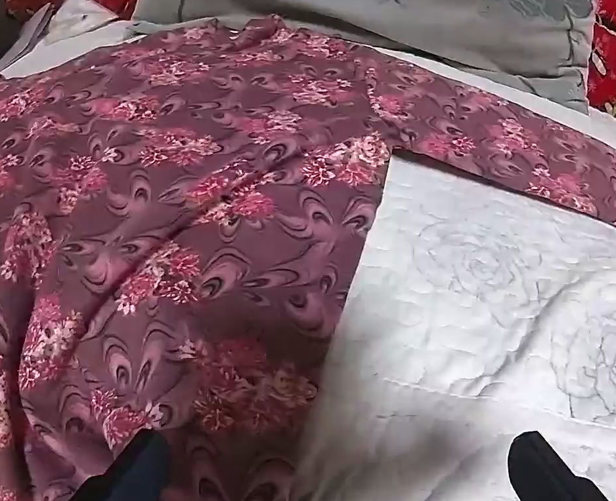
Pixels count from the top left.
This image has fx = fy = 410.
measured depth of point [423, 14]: 399 mm.
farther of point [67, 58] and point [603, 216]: Point [67, 58].
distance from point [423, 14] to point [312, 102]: 210 mm.
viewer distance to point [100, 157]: 274 mm.
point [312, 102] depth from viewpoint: 327 mm.
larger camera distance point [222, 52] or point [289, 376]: Point [222, 52].
